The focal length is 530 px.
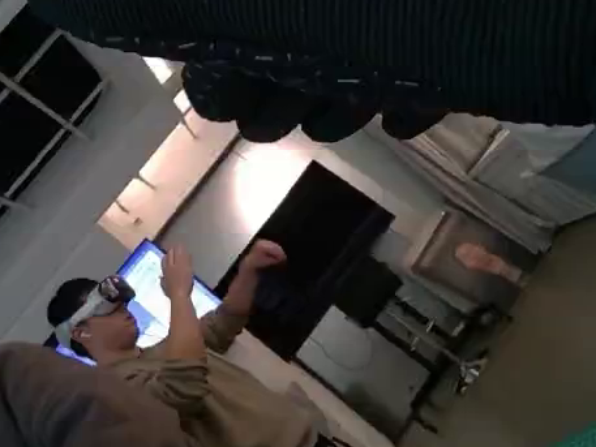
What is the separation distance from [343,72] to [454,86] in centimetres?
1.6

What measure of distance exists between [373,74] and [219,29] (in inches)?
0.95

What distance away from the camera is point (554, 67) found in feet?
0.206

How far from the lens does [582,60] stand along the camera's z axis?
0.201 feet

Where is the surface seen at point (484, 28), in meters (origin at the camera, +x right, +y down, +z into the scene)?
(0.023, -0.024, 0.064)

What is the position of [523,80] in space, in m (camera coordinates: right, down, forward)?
(0.028, -0.018, 0.065)

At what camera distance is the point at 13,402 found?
58.2 centimetres

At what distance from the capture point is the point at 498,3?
2.46 inches

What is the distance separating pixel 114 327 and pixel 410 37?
126.3 centimetres

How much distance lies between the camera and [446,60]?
0.223 ft

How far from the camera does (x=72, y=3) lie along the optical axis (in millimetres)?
83

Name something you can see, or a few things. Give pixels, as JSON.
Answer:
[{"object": "headset", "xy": [115, 289]}]

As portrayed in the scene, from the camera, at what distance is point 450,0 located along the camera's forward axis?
0.211ft

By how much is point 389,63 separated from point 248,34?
21 mm

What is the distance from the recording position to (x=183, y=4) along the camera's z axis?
0.077 meters
